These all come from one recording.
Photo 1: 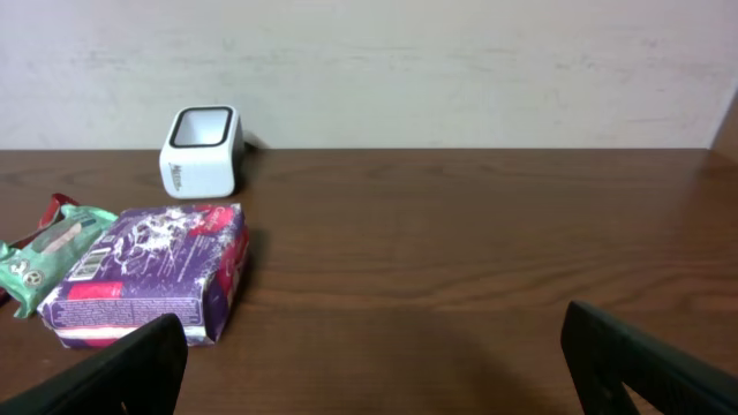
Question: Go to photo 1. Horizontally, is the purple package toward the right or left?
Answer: Left

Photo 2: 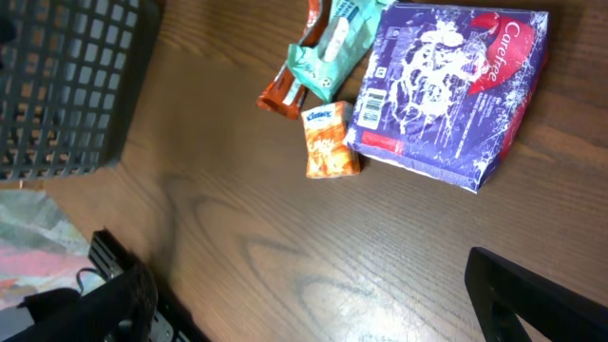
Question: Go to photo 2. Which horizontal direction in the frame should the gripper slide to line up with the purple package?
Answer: Right

